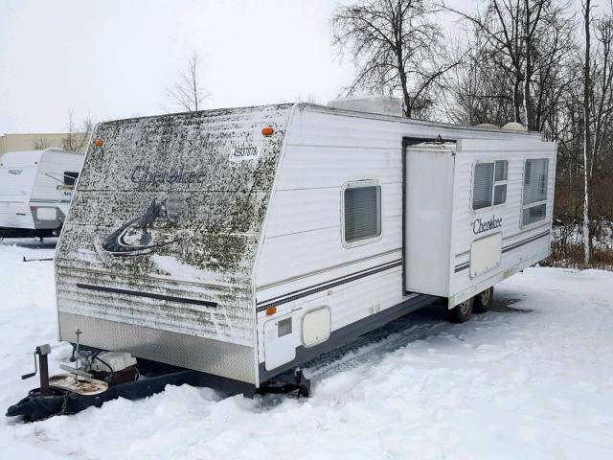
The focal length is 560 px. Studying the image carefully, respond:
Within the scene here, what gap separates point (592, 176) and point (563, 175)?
6.30 ft

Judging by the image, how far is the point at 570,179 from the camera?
19.8 metres

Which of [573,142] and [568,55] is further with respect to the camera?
[573,142]

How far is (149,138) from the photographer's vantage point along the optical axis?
5.71 meters

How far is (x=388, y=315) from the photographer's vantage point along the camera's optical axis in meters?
6.57

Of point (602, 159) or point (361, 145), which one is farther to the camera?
point (602, 159)

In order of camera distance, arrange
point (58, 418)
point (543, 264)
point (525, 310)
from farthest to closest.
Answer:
point (543, 264)
point (525, 310)
point (58, 418)

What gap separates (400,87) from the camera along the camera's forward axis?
16.4 m

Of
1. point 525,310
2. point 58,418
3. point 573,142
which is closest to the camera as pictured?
point 58,418

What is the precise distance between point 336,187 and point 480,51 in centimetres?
1238

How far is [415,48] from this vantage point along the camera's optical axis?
52.0ft

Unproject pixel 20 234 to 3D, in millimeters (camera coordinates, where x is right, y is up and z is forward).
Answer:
(-8123, -122, 16047)

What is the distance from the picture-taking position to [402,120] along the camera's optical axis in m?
6.53

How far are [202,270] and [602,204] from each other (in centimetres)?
1754

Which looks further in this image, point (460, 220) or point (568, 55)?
point (568, 55)

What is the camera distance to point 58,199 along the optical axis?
15.7m

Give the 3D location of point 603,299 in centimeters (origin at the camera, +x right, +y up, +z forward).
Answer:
(497, -116, 943)

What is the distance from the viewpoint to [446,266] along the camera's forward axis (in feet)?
21.0

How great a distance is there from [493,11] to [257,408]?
14.9 m

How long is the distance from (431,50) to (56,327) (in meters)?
12.5

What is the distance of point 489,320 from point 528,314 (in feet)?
2.27

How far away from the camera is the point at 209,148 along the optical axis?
207 inches

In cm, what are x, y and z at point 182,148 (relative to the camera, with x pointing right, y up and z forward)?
(-120, 79, 545)
